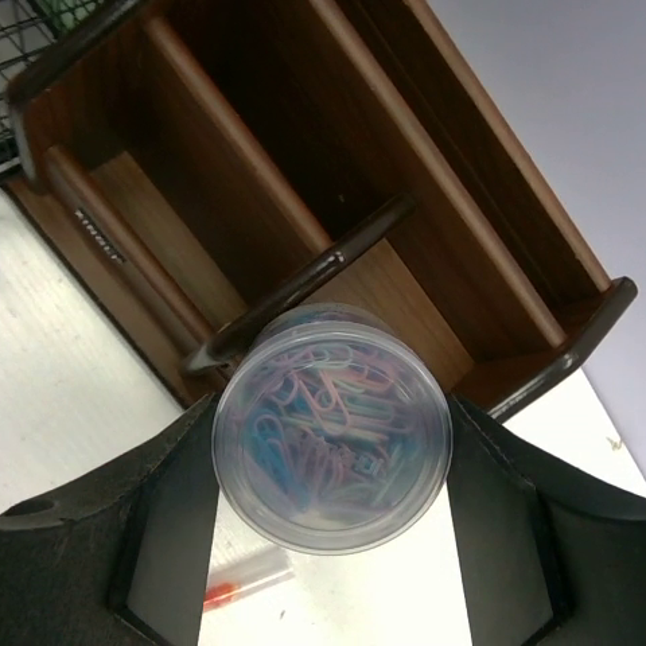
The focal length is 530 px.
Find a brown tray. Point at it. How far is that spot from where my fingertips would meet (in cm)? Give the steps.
Where the fingertips would meet: at (332, 410), depth ~ 14.9 cm
Brown tray: at (207, 140), depth ~ 18.5 cm
Ahead = object depth - fingertip depth = 18.5 - 14.9 = 3.6 cm
Right of the fingertips ~ -4.4 cm
Down from the fingertips ~ -8.9 cm
Distance = sqrt(ahead**2 + right**2 + down**2) = sqrt(3.6**2 + (-4.4)**2 + (-8.9)**2) = 10.6 cm
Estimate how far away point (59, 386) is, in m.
0.233
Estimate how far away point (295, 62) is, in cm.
18.6
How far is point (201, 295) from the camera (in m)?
0.250
